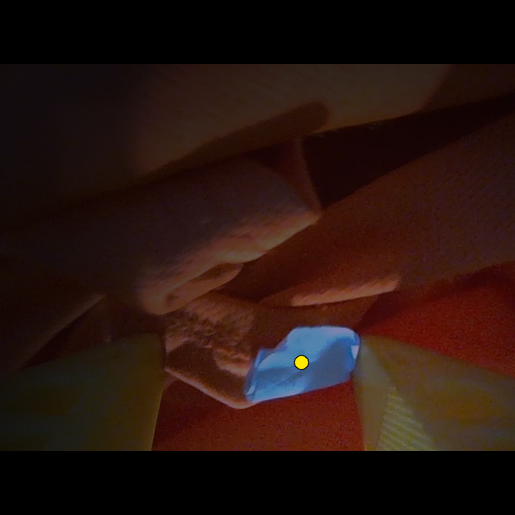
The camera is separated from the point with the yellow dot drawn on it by 4 in.
